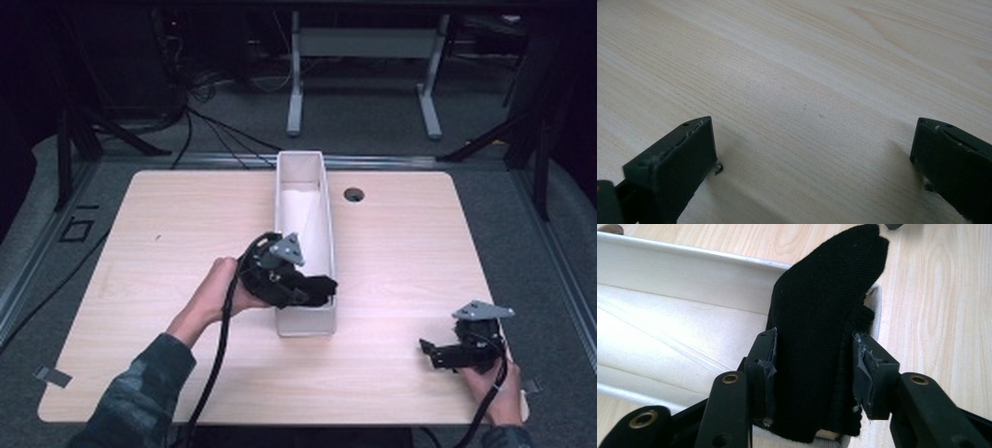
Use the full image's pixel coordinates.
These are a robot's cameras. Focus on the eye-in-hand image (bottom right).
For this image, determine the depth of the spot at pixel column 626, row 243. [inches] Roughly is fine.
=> 6 inches
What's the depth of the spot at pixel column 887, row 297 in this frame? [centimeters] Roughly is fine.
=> 24 centimeters
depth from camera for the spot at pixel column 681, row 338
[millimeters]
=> 231 millimeters
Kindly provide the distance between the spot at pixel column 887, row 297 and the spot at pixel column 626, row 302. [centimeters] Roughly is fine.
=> 32 centimeters
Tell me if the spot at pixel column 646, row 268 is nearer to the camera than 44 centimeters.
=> yes
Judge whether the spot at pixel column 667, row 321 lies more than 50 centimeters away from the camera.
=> no
